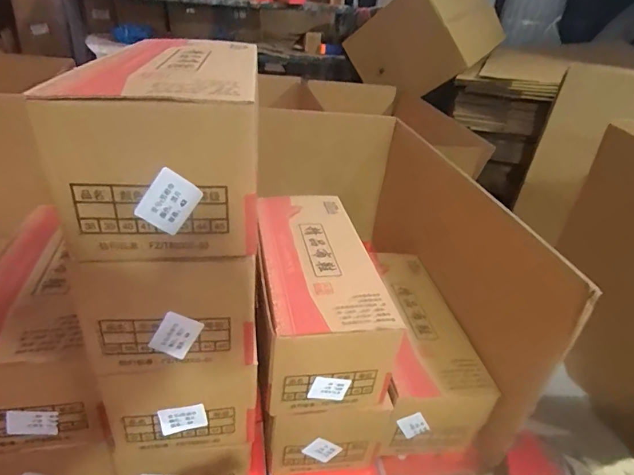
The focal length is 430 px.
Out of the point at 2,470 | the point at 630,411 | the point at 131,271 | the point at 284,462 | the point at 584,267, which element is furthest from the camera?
the point at 584,267

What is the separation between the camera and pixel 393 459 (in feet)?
1.81

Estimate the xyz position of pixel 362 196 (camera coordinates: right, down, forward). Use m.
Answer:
(0.100, -0.090, 0.955)

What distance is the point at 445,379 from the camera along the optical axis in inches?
20.33

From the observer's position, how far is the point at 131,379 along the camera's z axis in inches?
14.04

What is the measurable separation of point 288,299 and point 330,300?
4.5 cm

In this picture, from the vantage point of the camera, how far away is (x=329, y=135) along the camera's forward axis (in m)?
0.85

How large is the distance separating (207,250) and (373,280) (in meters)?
0.23

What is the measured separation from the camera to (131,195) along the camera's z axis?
0.908ft

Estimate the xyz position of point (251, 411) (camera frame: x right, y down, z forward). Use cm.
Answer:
(-6.2, 16.5, 40.7)

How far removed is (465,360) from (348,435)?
183mm

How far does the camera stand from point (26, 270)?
1.473 feet

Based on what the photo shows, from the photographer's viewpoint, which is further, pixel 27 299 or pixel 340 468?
pixel 340 468

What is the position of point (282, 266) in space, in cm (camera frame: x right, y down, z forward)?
(-4.0, 3.4, 50.1)

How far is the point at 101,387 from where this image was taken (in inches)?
14.17

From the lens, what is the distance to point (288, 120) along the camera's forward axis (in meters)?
0.81

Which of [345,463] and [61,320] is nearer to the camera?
[61,320]

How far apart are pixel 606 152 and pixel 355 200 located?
59.5cm

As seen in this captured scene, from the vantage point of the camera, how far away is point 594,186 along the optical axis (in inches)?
40.99

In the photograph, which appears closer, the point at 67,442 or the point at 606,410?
the point at 67,442

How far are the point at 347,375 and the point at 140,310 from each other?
22.1 centimetres

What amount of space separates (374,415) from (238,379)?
0.606 ft

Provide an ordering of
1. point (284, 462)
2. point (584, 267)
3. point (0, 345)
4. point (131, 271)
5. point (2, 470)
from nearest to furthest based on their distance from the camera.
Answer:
point (131, 271) < point (0, 345) < point (2, 470) < point (284, 462) < point (584, 267)
